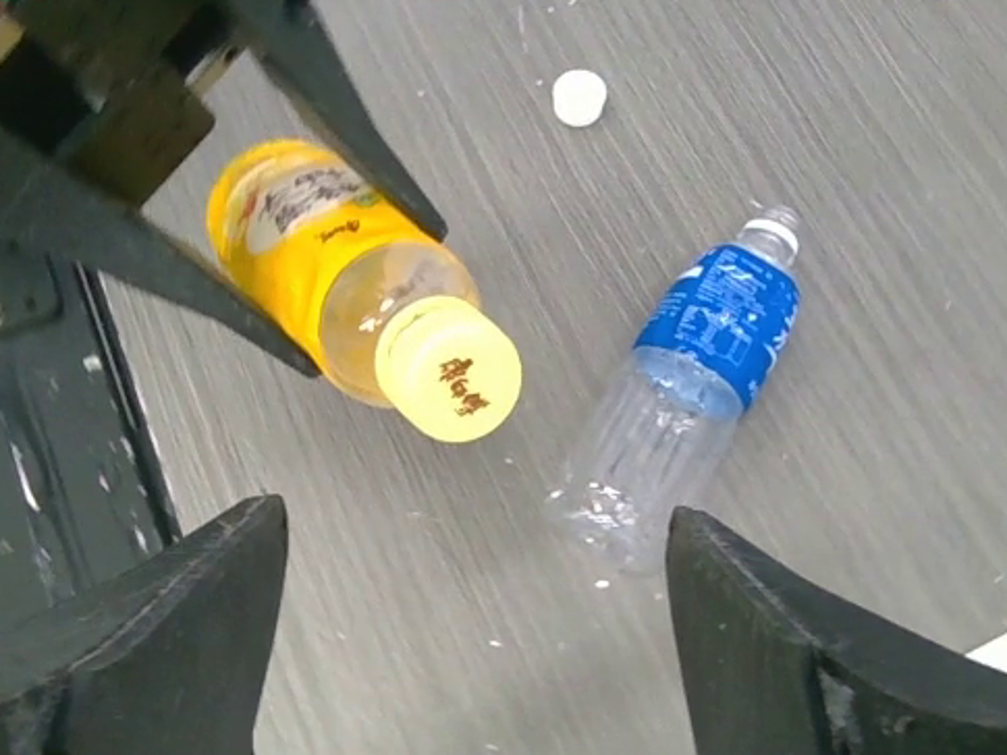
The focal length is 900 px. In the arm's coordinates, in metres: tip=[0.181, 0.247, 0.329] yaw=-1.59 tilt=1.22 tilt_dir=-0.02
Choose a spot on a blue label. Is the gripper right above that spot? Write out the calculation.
Blue label: pixel (725, 314)
Spot straight below the gripper: (485, 663)
Gap right in the image ≈ 0.118 m
Gap up in the image ≈ 0.161 m
Image right, in the arm's axes = (cos(yaw), sin(yaw)) = (cos(-1.59), sin(-1.59)) = (-0.019, -1.000)
Image up, in the arm's axes = (-sin(yaw), cos(yaw)) = (1.000, -0.019)
Move = gap right * image right + gap up * image up = 0.118 * (-0.019, -1.000) + 0.161 * (1.000, -0.019) = (0.159, -0.121) m
Goal = tip + move = (0.181, 0.247) + (0.159, -0.121) = (0.340, 0.126) m
Length of the move = sqrt(0.159^2 + (-0.121)^2) = 0.200 m
Lined up (within 0.02 m)? 0.200 >= 0.02, so no
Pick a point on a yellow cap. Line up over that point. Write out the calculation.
Yellow cap: pixel (443, 353)
Spot straight below the gripper: (485, 663)
Gap right in the image ≈ -0.008 m
Gap up in the image ≈ 0.047 m
Image right, in the arm's axes = (cos(yaw), sin(yaw)) = (cos(-1.59), sin(-1.59)) = (-0.019, -1.000)
Image up, in the arm's axes = (-sin(yaw), cos(yaw)) = (1.000, -0.019)
Move = gap right * image right + gap up * image up = -0.008 * (-0.019, -1.000) + 0.047 * (1.000, -0.019) = (0.047, 0.007) m
Goal = tip + move = (0.181, 0.247) + (0.047, 0.007) = (0.228, 0.254) m
Length of the move = sqrt(0.047^2 + 0.007^2) = 0.048 m
Lined up before moving (within 0.02 m)? 0.048 >= 0.02, so no
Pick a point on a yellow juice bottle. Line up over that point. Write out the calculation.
Yellow juice bottle: pixel (364, 287)
Spot straight below the gripper: (485, 663)
Gap right in the image ≈ -0.029 m
Gap up in the image ≈ 0.074 m
Image right, in the arm's axes = (cos(yaw), sin(yaw)) = (cos(-1.59), sin(-1.59)) = (-0.019, -1.000)
Image up, in the arm's axes = (-sin(yaw), cos(yaw)) = (1.000, -0.019)
Move = gap right * image right + gap up * image up = -0.029 * (-0.019, -1.000) + 0.074 * (1.000, -0.019) = (0.075, 0.028) m
Goal = tip + move = (0.181, 0.247) + (0.075, 0.028) = (0.256, 0.275) m
Length of the move = sqrt(0.075^2 + 0.028^2) = 0.080 m
Lined up before moving (within 0.02 m)? 0.080 >= 0.02, so no
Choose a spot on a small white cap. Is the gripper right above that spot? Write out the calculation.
Small white cap: pixel (578, 90)
Spot straight below the gripper: (485, 663)
Gap right in the image ≈ 0.055 m
Gap up in the image ≈ 0.332 m
Image right, in the arm's axes = (cos(yaw), sin(yaw)) = (cos(-1.59), sin(-1.59)) = (-0.019, -1.000)
Image up, in the arm's axes = (-sin(yaw), cos(yaw)) = (1.000, -0.019)
Move = gap right * image right + gap up * image up = 0.055 * (-0.019, -1.000) + 0.332 * (1.000, -0.019) = (0.331, -0.061) m
Goal = tip + move = (0.181, 0.247) + (0.331, -0.061) = (0.512, 0.186) m
Length of the move = sqrt(0.331^2 + (-0.061)^2) = 0.337 m
Lined up (within 0.02 m)? 0.337 >= 0.02, so no
